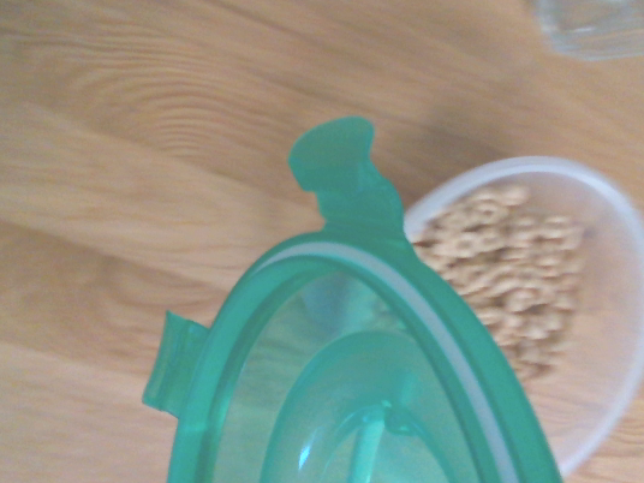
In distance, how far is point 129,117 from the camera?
35.6 cm

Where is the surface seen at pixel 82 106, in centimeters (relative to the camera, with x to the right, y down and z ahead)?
(-11.3, -6.4, 34.9)

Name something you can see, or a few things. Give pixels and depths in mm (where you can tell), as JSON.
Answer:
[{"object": "food container", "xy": [537, 302], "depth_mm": 422}, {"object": "lid", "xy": [356, 409]}]

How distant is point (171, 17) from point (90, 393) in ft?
0.617

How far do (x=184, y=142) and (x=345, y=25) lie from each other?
10.4 cm

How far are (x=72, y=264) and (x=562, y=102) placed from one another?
28.4 centimetres

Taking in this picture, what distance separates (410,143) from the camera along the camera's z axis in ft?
1.312

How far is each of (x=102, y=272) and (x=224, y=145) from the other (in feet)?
0.282

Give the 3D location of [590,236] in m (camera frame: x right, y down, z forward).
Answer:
(0.155, -0.003, 0.419)

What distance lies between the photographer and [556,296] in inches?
16.90

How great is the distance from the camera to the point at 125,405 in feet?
1.221

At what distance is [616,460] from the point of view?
47.4 cm

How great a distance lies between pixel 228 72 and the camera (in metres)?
0.367

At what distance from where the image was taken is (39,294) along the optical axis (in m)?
0.353

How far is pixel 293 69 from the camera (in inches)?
14.80
